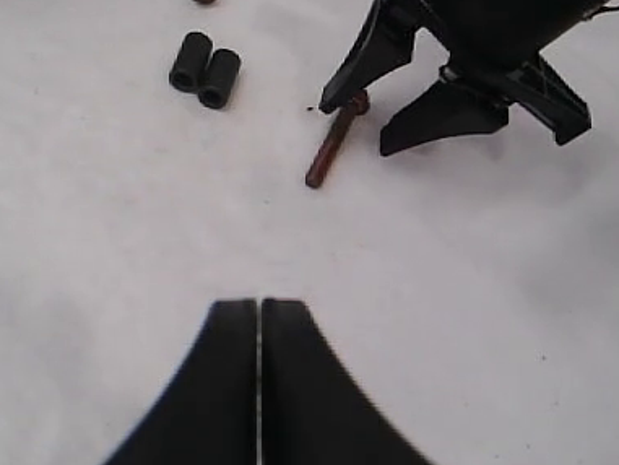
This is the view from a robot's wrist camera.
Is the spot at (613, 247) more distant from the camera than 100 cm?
no
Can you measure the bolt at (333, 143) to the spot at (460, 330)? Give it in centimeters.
12.3 cm
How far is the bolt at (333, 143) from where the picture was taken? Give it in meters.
0.460 m
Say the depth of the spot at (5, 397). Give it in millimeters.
346 mm
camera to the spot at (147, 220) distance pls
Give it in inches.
16.1 in
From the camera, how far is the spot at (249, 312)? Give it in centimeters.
11.2 cm
